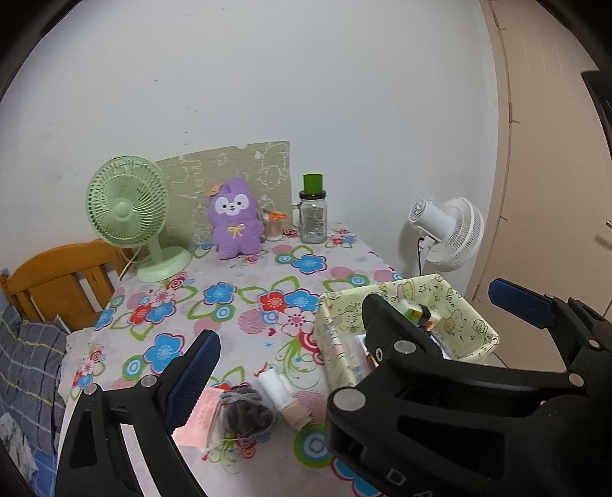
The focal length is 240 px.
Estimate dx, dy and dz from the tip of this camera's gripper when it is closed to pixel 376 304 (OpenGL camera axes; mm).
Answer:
(30, 18, 30)

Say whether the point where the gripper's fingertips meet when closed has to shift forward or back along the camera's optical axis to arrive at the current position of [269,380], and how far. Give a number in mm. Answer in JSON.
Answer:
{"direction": "forward", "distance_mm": 147}

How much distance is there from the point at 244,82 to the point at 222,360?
0.693 metres

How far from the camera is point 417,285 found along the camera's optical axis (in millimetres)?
326

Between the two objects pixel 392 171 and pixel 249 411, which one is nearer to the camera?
pixel 249 411

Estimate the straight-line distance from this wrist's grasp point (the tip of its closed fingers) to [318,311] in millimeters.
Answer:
165

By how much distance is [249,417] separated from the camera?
0.221 meters

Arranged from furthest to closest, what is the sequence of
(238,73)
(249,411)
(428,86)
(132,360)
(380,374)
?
(428,86) > (238,73) > (132,360) > (249,411) > (380,374)

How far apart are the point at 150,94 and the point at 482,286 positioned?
5.694ft

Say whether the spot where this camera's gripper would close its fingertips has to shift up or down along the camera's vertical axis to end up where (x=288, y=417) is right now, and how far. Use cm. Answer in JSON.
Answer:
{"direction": "down", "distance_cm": 14.0}

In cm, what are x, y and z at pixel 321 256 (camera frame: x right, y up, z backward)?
(3.2, 2.7, -59.5)

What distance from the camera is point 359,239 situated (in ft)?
2.210

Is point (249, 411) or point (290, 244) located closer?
point (249, 411)

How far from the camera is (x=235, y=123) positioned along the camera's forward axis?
557mm

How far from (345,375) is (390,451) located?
6.89 inches

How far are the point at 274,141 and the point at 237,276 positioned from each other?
40.8cm

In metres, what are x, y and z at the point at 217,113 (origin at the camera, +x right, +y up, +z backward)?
(-0.258, 0.435, -0.525)

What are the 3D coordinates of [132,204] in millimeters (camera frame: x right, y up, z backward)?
(-369, 131, -379)

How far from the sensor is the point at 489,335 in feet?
0.732

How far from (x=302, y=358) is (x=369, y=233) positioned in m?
0.647

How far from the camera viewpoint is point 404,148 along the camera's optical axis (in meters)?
0.737

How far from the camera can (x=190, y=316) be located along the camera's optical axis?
0.411 m

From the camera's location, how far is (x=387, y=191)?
80.7cm

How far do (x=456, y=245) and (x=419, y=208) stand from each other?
183mm

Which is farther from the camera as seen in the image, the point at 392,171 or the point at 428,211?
the point at 392,171

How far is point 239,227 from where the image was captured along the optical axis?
585mm

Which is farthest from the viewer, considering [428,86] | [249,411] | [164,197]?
[428,86]
